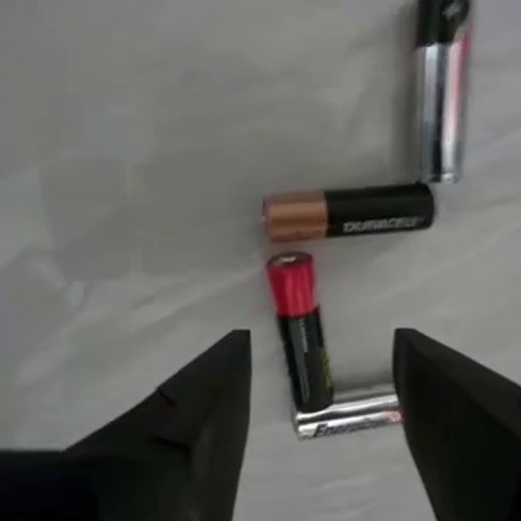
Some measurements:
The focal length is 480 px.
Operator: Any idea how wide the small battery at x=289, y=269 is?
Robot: 1.2 centimeters
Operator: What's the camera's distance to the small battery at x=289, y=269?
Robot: 13.5 centimeters
